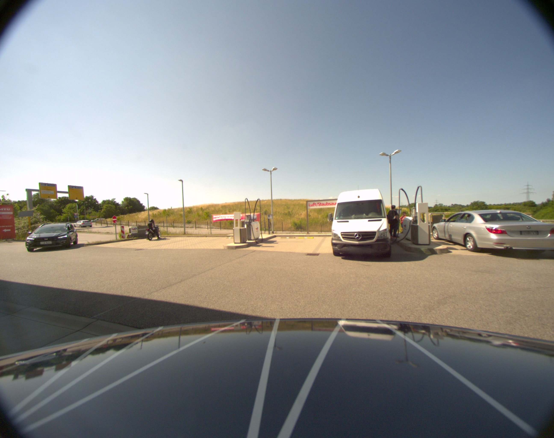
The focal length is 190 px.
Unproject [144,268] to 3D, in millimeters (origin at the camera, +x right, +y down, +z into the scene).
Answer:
(-4835, 1704, 7045)

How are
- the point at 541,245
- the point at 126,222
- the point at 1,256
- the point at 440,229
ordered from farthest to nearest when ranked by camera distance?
1. the point at 126,222
2. the point at 1,256
3. the point at 440,229
4. the point at 541,245

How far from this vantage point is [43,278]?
6.22 meters

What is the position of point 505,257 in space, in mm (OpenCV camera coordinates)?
(7524, 1201, 6445)

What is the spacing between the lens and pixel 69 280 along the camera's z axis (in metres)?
5.92

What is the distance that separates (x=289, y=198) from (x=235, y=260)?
65.0 metres

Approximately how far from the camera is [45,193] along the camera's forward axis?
123ft

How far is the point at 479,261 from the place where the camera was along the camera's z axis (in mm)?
6070

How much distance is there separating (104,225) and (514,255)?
6318 centimetres

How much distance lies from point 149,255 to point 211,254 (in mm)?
3534

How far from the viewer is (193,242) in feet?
45.7

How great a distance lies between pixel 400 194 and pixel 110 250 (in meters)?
16.6

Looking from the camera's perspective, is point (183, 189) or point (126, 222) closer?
point (183, 189)

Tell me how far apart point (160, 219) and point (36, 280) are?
48.3 meters

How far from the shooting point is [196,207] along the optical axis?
54.8 m

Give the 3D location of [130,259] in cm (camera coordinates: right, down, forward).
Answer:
(-680, 175, 893)

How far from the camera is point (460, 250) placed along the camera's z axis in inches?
296

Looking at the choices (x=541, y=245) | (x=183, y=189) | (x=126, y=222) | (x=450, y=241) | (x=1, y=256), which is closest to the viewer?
(x=541, y=245)

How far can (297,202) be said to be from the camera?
52.7 metres

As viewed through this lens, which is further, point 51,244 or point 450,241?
point 51,244

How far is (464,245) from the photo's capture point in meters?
7.29

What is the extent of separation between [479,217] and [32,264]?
723 inches

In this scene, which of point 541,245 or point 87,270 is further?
point 87,270
